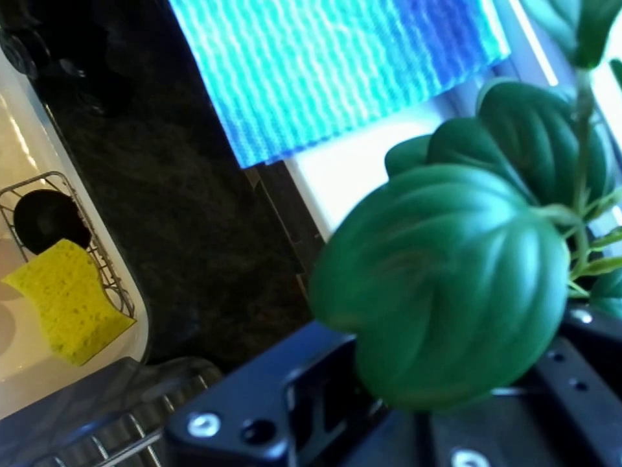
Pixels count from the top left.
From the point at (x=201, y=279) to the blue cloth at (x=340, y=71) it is 31.0cm.
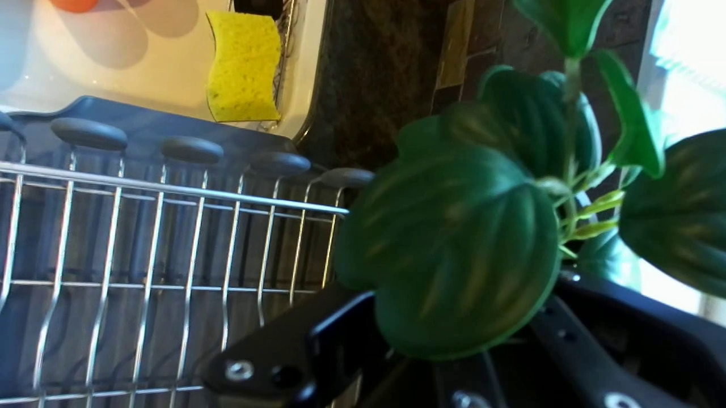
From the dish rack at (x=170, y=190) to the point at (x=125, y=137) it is 6.2cm.
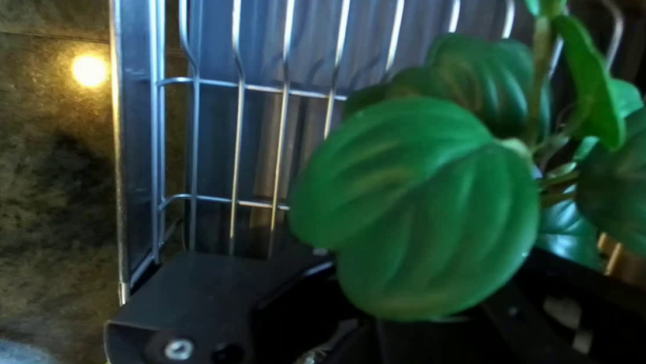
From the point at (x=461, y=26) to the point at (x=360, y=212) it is 23.8cm.
